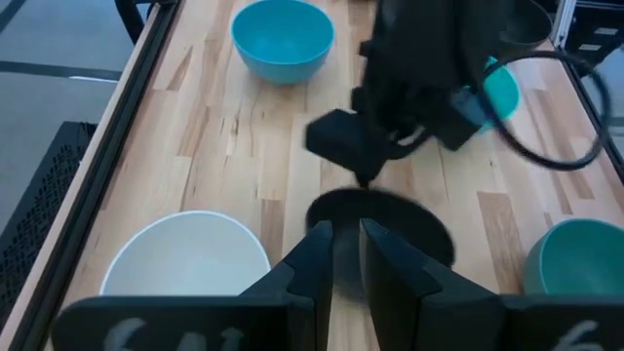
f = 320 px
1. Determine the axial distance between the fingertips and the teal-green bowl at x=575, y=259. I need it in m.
0.227 metres
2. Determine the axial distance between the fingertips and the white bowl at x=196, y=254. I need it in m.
0.201 metres
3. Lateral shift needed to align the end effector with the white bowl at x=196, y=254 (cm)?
14.2 centimetres to the left
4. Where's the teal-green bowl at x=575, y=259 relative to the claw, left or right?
right
